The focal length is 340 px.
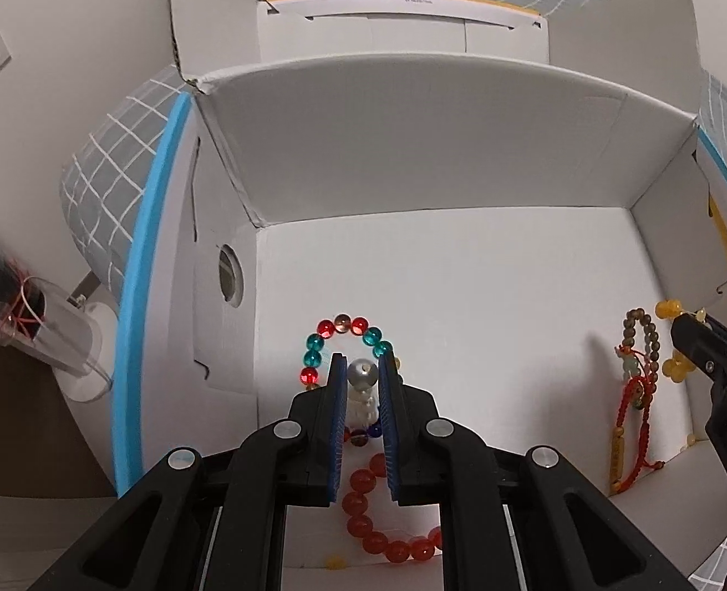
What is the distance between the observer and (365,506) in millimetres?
160

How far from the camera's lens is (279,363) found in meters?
0.193

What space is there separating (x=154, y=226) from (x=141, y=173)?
9.18 inches

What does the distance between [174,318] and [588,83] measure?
8.85 inches

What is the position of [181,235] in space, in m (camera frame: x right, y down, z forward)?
(-0.067, -0.022, 0.112)

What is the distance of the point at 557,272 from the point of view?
0.707 feet

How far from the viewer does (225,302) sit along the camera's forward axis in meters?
0.161

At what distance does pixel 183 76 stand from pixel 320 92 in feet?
0.213

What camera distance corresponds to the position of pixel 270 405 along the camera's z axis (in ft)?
0.602

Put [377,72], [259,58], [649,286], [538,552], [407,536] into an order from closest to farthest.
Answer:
[538,552], [377,72], [407,536], [649,286], [259,58]

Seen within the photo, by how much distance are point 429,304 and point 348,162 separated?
0.097 meters

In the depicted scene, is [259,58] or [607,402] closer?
[607,402]

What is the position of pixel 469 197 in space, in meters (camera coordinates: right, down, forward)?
(0.074, -0.067, 0.222)

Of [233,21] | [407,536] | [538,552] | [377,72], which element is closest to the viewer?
[538,552]

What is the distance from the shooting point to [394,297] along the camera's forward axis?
0.208 meters

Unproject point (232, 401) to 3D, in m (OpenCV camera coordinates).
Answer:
(-0.062, 0.051, 0.149)

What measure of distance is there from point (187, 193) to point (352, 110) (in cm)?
8.7

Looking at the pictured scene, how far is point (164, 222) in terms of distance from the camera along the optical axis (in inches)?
3.86

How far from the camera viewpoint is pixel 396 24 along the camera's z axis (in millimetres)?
279

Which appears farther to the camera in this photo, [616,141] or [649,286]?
[649,286]

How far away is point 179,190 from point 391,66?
104 millimetres

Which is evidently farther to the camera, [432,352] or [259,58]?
[259,58]

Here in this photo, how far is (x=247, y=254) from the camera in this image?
0.664 feet
